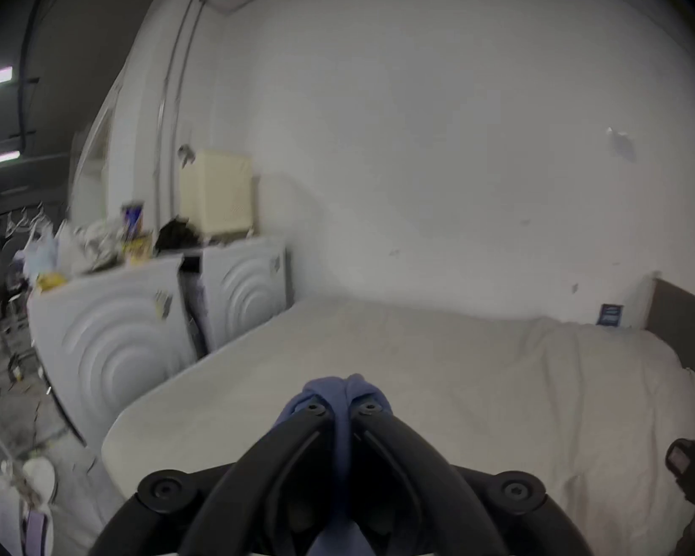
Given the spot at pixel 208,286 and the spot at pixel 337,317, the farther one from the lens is the spot at pixel 337,317.
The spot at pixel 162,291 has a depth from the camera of 25 inches.
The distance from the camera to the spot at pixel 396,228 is 46 inches.
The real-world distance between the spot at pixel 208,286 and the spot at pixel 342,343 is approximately 22 inches.
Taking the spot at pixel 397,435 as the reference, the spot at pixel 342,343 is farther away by 30 inches.
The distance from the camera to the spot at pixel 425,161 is 41 inches.
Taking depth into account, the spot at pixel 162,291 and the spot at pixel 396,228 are 41 inches apart.
